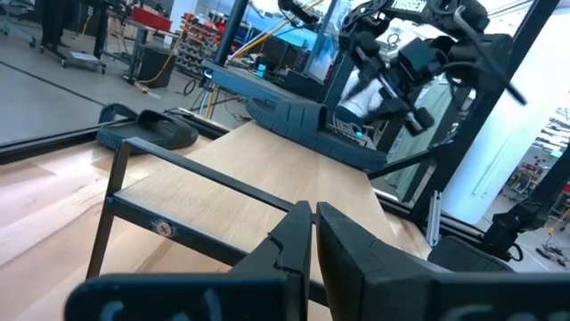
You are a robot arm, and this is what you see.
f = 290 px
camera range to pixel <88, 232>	31.6 cm
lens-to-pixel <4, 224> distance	28.6 cm
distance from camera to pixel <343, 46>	66.3 cm
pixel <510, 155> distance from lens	290.6 cm
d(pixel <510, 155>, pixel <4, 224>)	366.5 cm
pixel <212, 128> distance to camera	77.8 cm
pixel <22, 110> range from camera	202.4 cm
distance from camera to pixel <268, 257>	6.2 cm
